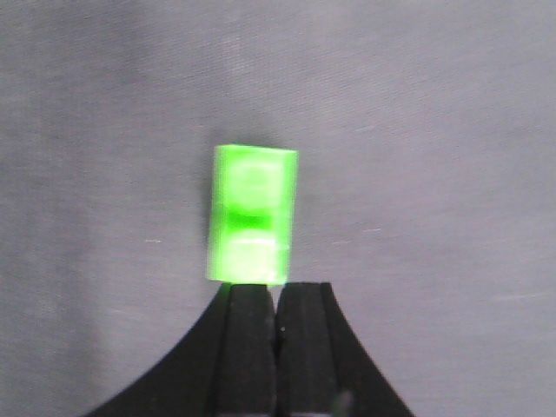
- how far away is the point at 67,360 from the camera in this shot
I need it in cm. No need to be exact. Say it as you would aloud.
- twenty-three centimetres
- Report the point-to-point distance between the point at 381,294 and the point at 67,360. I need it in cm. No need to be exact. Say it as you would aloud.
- seventeen centimetres
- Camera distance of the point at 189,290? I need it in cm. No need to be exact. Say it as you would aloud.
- twenty-three centimetres
